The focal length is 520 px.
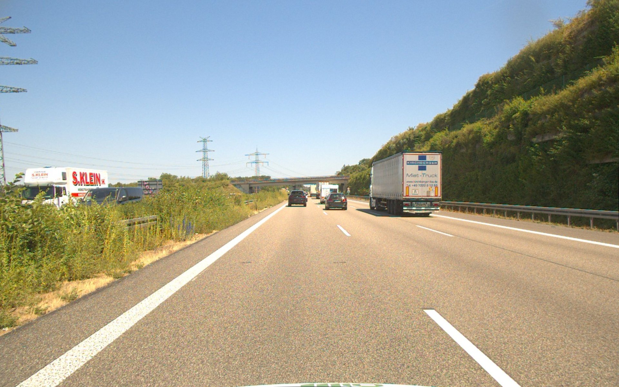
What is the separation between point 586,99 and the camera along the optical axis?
30326 millimetres

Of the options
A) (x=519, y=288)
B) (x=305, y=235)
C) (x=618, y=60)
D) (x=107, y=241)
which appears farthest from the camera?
(x=618, y=60)

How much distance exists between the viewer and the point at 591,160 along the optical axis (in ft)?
96.7

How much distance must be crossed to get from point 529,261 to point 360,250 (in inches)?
169

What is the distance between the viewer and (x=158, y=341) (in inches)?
213

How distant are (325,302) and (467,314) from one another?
196 centimetres

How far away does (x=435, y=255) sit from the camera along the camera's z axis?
13000 mm

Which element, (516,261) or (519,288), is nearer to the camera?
(519,288)

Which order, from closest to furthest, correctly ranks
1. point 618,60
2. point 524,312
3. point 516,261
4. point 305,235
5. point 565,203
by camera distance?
point 524,312, point 516,261, point 305,235, point 618,60, point 565,203

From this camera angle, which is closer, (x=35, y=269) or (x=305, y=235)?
(x=35, y=269)

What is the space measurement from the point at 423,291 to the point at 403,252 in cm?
556

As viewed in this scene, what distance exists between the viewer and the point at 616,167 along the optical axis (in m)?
26.0

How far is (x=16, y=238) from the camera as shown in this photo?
7.09m

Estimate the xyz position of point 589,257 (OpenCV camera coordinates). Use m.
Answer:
(6.63, 1.54, 12.55)

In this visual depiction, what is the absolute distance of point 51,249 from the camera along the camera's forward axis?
8747mm

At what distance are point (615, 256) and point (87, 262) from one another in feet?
39.2

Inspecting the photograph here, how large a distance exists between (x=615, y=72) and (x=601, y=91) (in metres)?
1.37

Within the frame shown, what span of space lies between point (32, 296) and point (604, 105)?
2985 cm

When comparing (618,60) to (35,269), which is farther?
(618,60)

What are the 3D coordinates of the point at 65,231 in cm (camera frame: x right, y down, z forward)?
(-478, 76, 1000)

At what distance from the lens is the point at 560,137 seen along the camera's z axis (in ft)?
103

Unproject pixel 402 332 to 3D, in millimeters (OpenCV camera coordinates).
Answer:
(984, 1505, 5802)

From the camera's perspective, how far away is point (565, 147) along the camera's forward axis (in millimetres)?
30826
